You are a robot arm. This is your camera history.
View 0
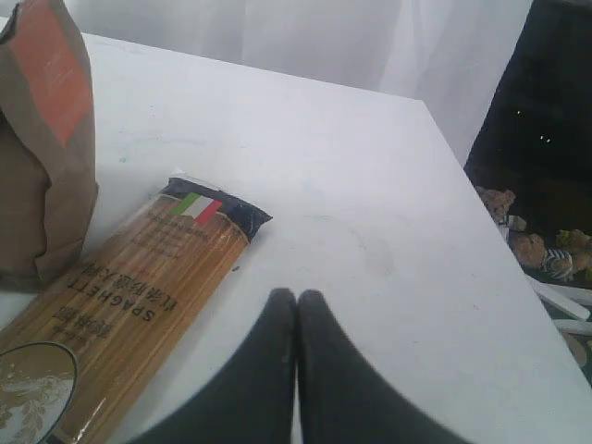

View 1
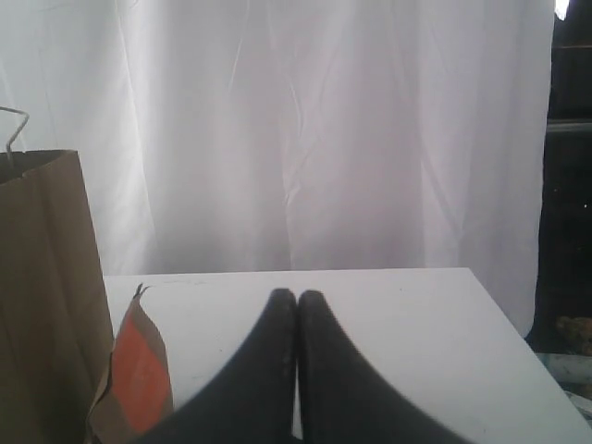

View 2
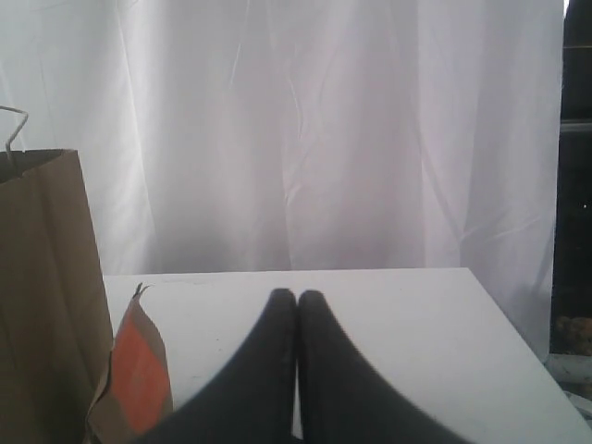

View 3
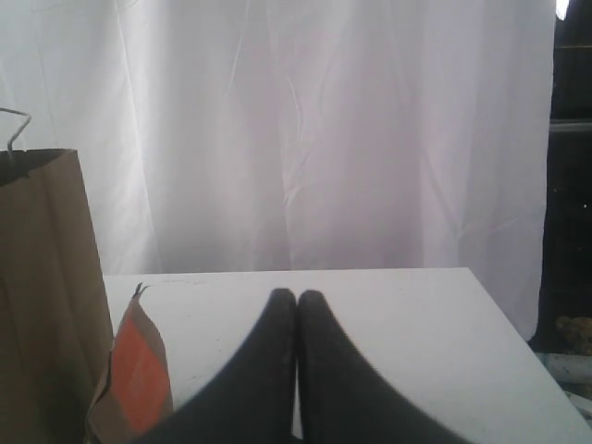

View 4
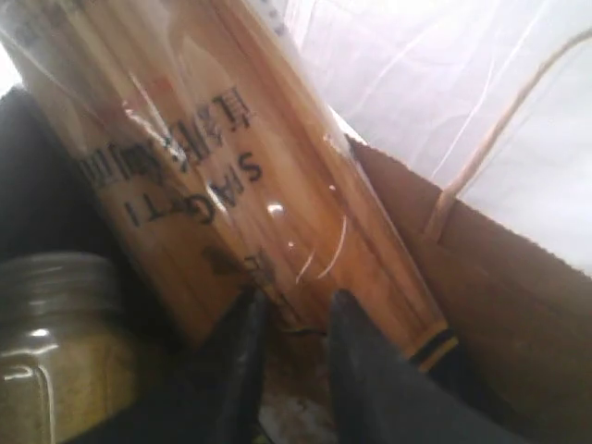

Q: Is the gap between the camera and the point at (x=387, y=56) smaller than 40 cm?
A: no
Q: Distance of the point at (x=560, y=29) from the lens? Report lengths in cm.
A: 44.9 cm
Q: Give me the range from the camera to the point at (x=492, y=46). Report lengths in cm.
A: 50.7 cm
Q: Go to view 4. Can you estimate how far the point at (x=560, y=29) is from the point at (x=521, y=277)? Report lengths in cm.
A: 42.5 cm
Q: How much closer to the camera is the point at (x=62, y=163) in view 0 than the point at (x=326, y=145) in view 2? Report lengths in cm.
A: 50.5 cm
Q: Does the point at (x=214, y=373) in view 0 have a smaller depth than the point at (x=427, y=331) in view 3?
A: yes
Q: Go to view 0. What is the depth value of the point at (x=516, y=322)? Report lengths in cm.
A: 36.6 cm
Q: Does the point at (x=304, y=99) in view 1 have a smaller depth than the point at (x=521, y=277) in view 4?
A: no
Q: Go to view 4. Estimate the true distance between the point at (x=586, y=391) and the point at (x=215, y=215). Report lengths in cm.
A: 11.5 cm
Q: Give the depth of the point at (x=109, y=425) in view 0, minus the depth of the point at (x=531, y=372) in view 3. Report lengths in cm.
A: -27.9 cm
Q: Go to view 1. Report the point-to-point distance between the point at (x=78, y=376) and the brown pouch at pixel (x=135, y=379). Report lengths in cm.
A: 9.8 cm
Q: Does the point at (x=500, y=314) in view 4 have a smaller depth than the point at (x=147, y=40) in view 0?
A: yes
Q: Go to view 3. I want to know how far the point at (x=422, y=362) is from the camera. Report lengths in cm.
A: 52.9 cm
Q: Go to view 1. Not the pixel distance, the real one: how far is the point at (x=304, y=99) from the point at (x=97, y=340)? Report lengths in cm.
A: 48.1 cm
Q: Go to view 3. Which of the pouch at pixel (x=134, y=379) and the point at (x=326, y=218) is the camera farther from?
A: the point at (x=326, y=218)
